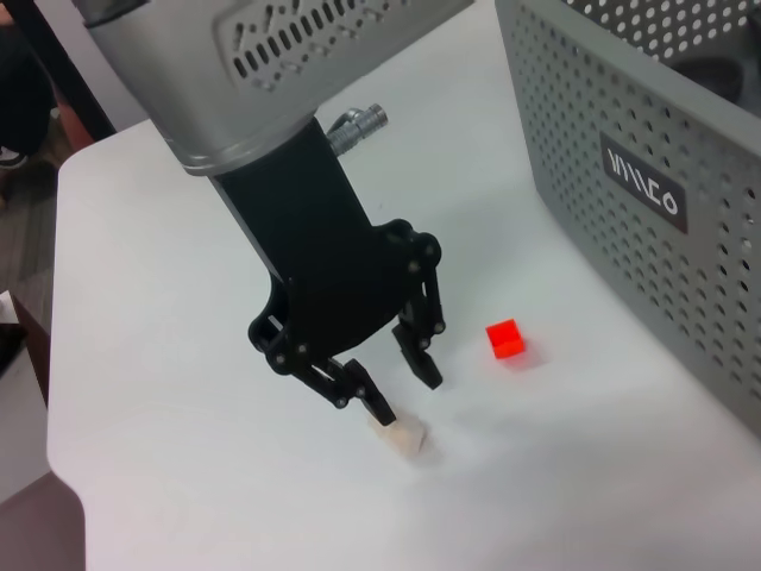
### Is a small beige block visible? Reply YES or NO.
YES

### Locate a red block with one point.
507,340

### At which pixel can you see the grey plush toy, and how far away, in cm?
No grey plush toy visible

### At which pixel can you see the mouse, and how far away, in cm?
Not in frame

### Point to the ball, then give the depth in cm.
Ball not visible

